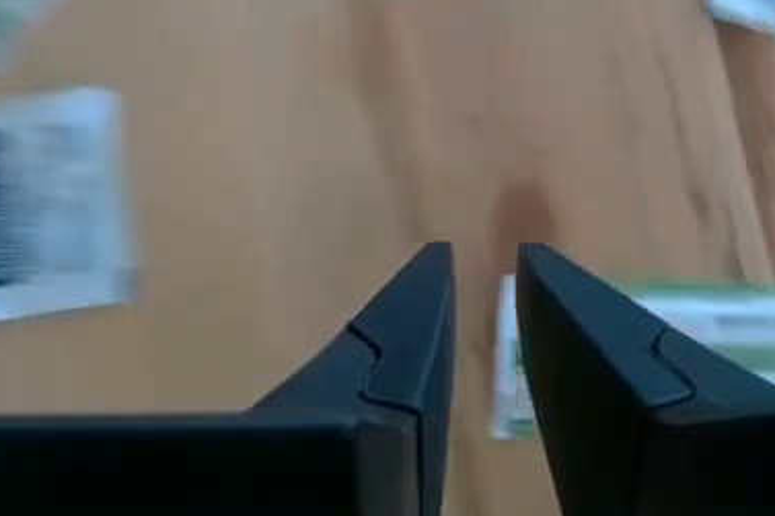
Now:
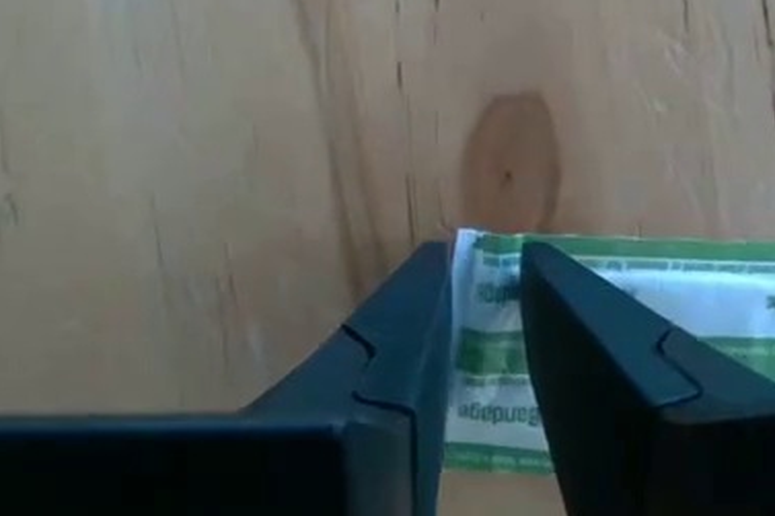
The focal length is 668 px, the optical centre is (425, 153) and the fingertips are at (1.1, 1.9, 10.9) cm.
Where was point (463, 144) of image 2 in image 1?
[491, 217]
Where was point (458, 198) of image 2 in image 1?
[491, 254]
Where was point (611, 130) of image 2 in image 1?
[586, 205]
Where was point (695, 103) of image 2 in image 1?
[637, 185]
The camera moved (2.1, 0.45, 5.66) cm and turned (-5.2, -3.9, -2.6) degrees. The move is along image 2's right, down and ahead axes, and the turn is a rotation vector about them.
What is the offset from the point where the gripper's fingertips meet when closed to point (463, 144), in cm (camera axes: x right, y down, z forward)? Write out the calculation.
Same point in image 1: (491, 217)
Lens distortion: small
Without the rotation = (491, 217) rotated by (5.2, 3.9, 2.6) degrees = (535, 160)
Shift in x = 535 - 463 = 72 px
Pixels from centre = 535 - 425 = 110 px
Depth = (focal length * move right - pixels from centre * move ahead) / shift = (668 * 2.1 - 110 * 5.66) / 72 = (1402.8 - 622.6) / 72 = 780.2 / 72 = 10.8 cm
Right of the camera = (x - centre x) * depth / focal length = (463 - 425) * 10.8 / 668 = 0.6 cm
Down from the camera = (y - centre y) * depth / focal length = (144 - 153) * 10.8 / 668 = -0.1 cm
From the fingertips = (right, down, depth) - fingertips = (0.6, -0.1, 10.8) - (1.1, 1.9, 10.9) = (-0.5, -2.0, -0.1) cm
Between the fingers? no
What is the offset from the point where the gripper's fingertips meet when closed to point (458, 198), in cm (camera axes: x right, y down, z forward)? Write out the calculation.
Same point in image 1: (491, 254)
Lens distortion: small
Without the rotation = (491, 254) rotated by (5.2, 3.9, 2.6) degrees = (533, 197)
Shift in x = 533 - 458 = 75 px
Pixels from centre = 533 - 425 = 108 px
Depth = (focal length * move right - pixels from centre * move ahead) / shift = (668 * 2.1 - 108 * 5.66) / 75 = (1402.8 - 611.28) / 75 = 791.52 / 75 = 10.6 cm
Right of the camera = (x - centre x) * depth / focal length = (458 - 425) * 10.6 / 668 = 0.5 cm
Down from the camera = (y - centre y) * depth / focal length = (198 - 153) * 10.6 / 668 = 0.7 cm
From the fingertips = (right, down, depth) - fingertips = (0.5, 0.7, 10.6) - (1.1, 1.9, 10.9) = (-0.6, -1.2, -0.3) cm
Between the fingers? maybe
